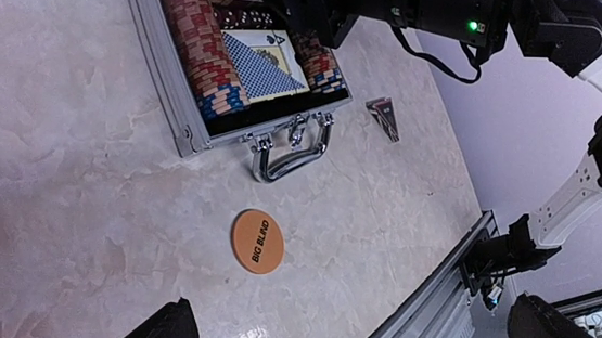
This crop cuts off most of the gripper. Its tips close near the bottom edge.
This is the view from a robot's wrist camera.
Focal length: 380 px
How much do the fingers need to go left or right to get in line with the orange disc? Use a full sentence. The left-right offset of the orange disc with respect to the end effector is 66 millimetres left.
How far forward along the gripper's pointing direction does the orange disc sit relative to the gripper's fingertips? Use a full sentence. The approach depth from the fingertips to the orange disc is about 149 millimetres.
